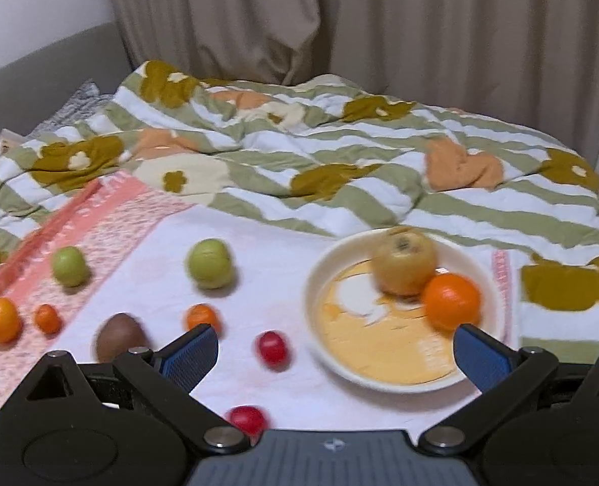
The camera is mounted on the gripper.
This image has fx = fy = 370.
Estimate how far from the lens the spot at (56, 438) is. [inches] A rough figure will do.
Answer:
2 inches.
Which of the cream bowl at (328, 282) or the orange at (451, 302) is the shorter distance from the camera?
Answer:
The orange.
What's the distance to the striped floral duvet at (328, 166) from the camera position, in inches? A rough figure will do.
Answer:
36 inches.
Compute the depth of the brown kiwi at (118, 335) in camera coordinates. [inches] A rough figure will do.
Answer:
13 inches.
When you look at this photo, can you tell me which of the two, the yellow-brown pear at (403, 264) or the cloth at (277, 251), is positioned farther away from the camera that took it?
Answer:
The cloth.
